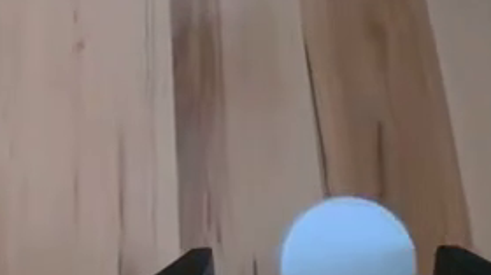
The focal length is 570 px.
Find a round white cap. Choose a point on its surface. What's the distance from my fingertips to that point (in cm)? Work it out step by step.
Where the fingertips would meet: pixel (334, 267), depth ≈ 10.9 cm
Round white cap: pixel (349, 265), depth ≈ 10.7 cm
Forward = object depth - fingertip depth = 10.7 - 10.9 = -0.2 cm
Right of the fingertips ≈ 0.3 cm
Down from the fingertips ≈ -0.1 cm
Total distance = √(forward² + right² + down²) = √((-0.2)² + 0.3² + (-0.1)²) = 0.4 cm
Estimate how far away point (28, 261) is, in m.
0.17
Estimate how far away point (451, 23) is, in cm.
19.5
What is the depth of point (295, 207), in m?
0.18
